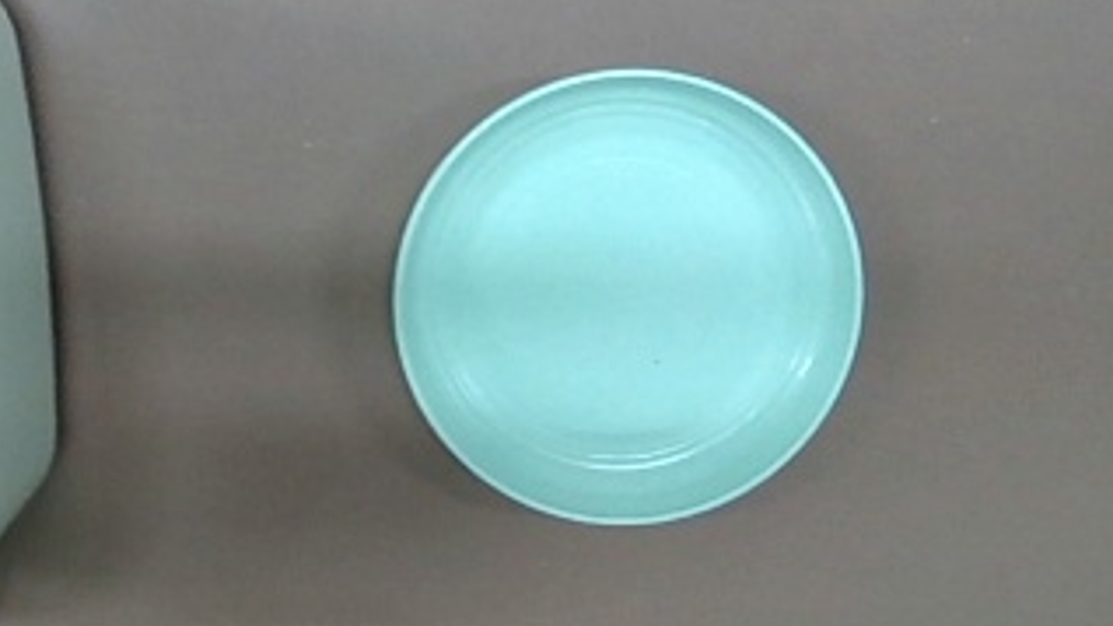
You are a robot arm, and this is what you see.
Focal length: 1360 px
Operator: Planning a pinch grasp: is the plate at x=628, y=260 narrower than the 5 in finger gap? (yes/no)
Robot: no
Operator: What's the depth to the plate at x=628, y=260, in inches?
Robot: about 23.3 in
